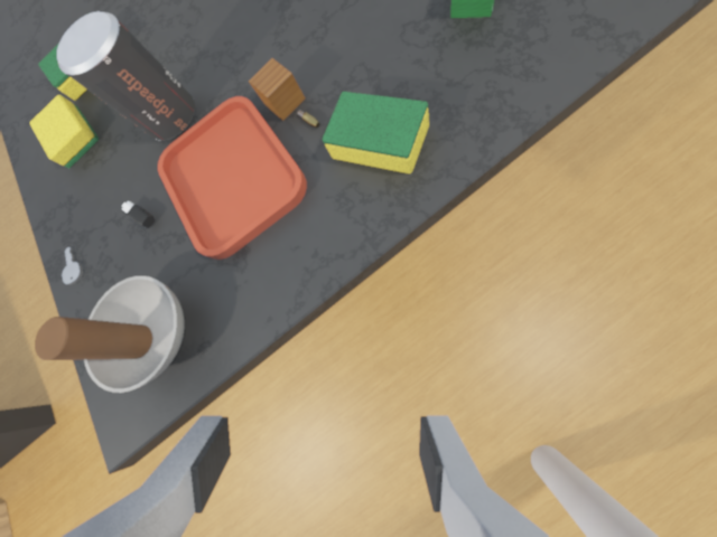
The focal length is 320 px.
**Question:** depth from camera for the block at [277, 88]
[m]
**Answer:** 0.333 m.

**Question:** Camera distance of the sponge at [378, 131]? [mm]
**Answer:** 293 mm.

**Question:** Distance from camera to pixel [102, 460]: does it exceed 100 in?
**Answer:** No.

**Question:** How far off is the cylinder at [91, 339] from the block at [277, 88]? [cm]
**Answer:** 29.1 cm.

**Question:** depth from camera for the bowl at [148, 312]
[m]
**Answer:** 0.340 m.

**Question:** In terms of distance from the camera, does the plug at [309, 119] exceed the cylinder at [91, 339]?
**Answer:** Yes.

